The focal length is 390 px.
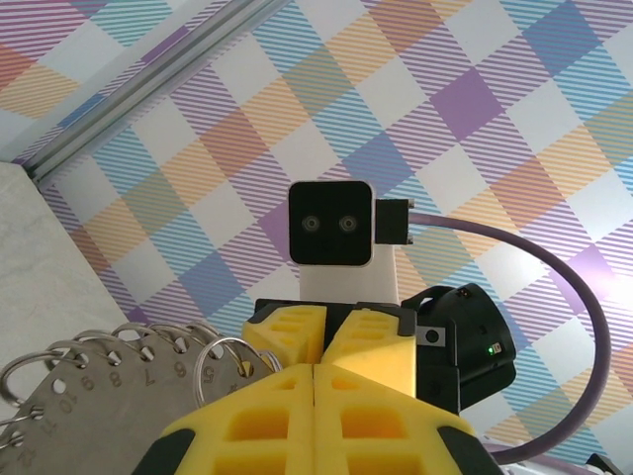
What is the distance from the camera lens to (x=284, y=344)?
4.50 inches

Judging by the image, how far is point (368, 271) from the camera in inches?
7.85

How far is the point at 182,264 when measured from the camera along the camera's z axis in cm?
68.5

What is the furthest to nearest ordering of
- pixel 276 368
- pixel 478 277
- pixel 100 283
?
1. pixel 478 277
2. pixel 100 283
3. pixel 276 368

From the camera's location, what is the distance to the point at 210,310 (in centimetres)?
68.6

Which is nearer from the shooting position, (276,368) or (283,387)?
(283,387)

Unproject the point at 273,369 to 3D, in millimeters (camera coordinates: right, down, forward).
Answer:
(-10, 36, 108)

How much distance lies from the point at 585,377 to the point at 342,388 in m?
0.76

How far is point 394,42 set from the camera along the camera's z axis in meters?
0.64

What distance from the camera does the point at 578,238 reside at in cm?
63.6

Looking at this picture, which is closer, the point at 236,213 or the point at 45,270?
the point at 45,270

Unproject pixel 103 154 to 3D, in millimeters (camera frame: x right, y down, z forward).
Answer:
(-366, -148, 680)

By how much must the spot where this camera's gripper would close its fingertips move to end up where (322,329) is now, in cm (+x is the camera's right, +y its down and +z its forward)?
(0.4, 0.0, 5.8)

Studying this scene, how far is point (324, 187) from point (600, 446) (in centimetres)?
78.3

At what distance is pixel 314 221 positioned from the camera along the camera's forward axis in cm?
18.8

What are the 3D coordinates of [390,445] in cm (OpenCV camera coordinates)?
(1.2, 3.2, 5.9)

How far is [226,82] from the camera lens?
0.66 meters

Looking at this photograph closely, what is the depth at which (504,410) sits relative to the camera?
0.67 meters

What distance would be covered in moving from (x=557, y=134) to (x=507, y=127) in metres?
0.08

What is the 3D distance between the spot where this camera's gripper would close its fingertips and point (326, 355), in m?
0.01

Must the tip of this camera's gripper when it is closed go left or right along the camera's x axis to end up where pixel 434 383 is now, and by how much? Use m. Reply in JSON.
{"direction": "right", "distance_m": 0.053}

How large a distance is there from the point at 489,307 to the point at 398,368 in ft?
0.52

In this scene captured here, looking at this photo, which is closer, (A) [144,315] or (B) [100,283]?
(B) [100,283]

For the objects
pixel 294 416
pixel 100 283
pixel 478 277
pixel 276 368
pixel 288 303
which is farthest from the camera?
pixel 478 277

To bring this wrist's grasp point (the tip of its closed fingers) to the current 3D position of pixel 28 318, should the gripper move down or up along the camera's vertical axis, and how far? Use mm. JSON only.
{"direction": "down", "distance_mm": 59}

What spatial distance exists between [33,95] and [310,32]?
0.42 m

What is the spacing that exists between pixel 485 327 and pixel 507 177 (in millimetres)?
480
